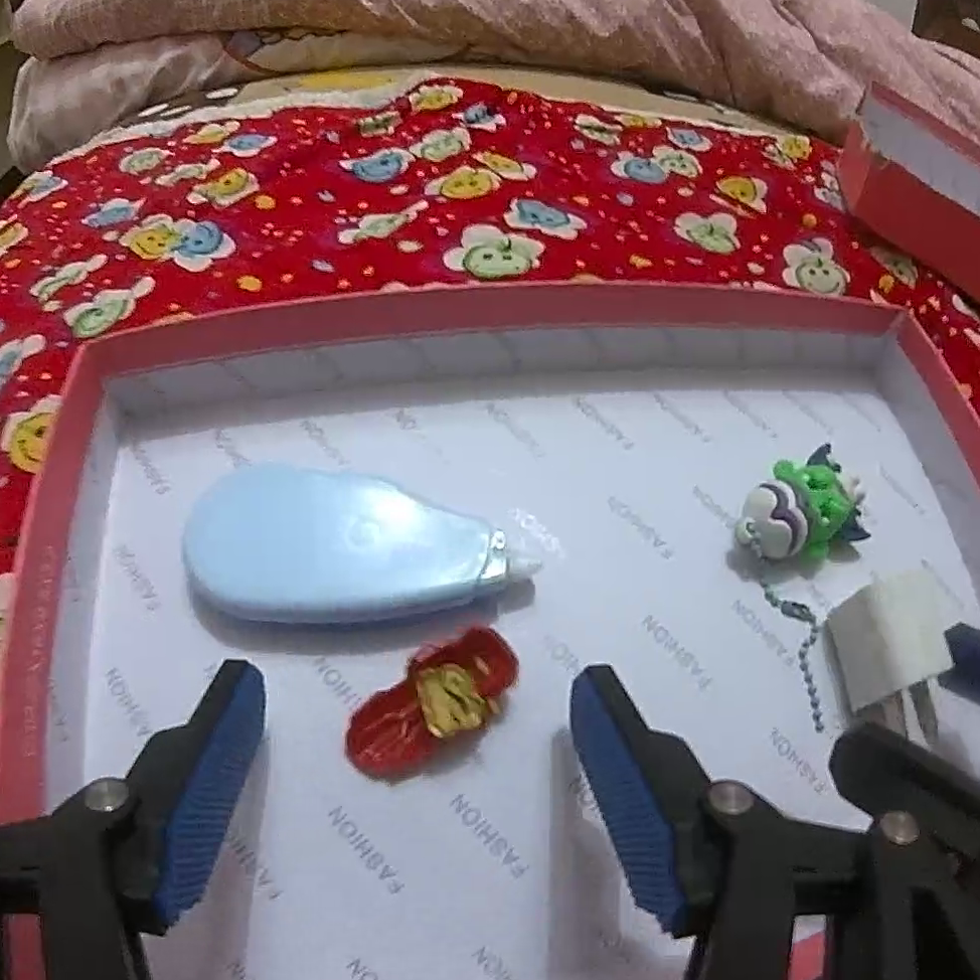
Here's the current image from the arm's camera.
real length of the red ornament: 42 millimeters
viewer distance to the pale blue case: 141 millimeters
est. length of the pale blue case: 78 millimeters
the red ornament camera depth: 121 millimeters
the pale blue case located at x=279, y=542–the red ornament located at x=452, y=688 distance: 52 millimeters
